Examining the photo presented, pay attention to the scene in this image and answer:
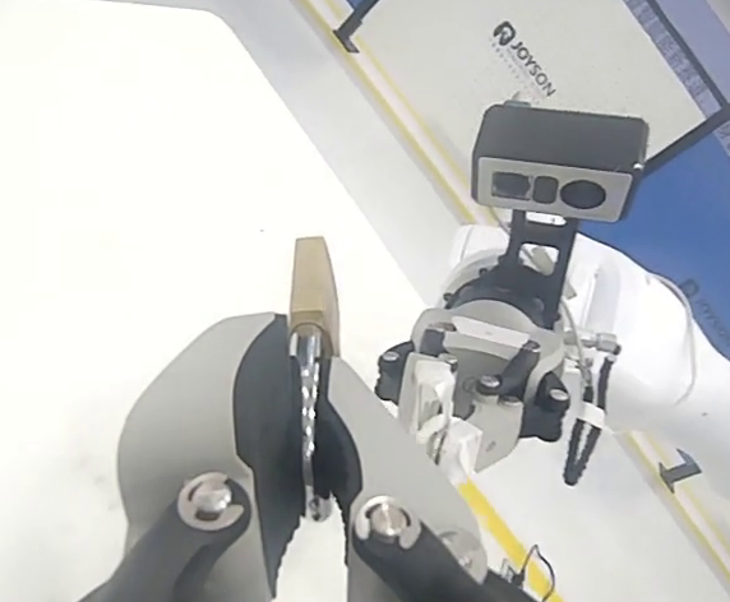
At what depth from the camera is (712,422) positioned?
18.27 inches

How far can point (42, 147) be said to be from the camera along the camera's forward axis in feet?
1.43

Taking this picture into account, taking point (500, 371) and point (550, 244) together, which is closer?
point (500, 371)

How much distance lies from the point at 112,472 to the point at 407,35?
10.279 ft

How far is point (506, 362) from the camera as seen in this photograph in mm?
281

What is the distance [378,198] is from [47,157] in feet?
7.13

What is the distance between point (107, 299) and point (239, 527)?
36.5 centimetres

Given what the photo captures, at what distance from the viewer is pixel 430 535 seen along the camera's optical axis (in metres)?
0.09

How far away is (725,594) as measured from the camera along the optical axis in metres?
3.07

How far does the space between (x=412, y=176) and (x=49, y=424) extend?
285.2cm

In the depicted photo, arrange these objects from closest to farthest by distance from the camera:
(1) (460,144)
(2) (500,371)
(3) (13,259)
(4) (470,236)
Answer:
(2) (500,371)
(3) (13,259)
(4) (470,236)
(1) (460,144)

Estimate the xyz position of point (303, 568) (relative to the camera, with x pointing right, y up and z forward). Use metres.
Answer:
(-0.043, -0.188, 0.411)

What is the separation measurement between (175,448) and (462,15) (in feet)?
10.62

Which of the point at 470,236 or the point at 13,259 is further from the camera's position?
the point at 470,236

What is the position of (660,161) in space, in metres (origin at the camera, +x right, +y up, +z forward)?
(1.331, 0.624, 2.908)

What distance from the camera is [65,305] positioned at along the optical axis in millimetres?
377

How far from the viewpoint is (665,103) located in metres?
2.82

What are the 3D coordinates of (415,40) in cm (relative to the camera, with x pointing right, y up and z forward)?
(24.0, 125.8, 312.2)

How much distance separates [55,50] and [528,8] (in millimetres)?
2801

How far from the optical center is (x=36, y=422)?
1.048ft

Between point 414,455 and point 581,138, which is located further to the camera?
point 581,138

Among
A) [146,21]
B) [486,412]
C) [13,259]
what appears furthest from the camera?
[146,21]

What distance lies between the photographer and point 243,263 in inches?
21.47
